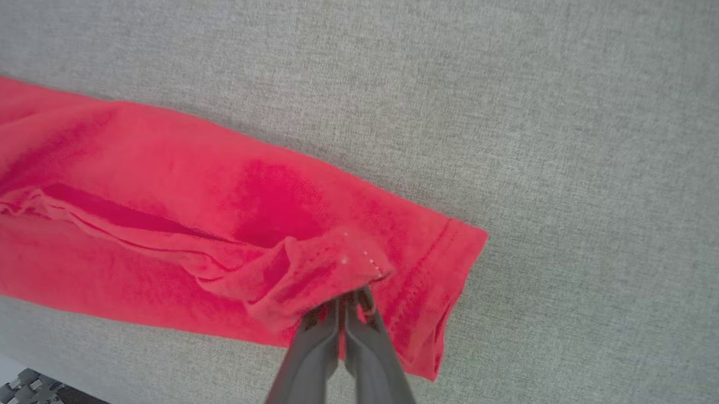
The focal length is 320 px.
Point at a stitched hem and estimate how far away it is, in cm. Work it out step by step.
Location: (442, 278)
Edge pixels: (404, 285), (455, 304)
Apparent size = √((455 − 404)² + (304 − 285)²) = 54 px
Physical size ≈ 2.3 cm
Distance from the camera = focal length × physical size ÷ apparent size = 320 × 2.3 ÷ 54 = 13.6 cm
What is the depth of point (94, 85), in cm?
17.7
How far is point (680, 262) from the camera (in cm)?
14.1
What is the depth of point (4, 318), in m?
0.21
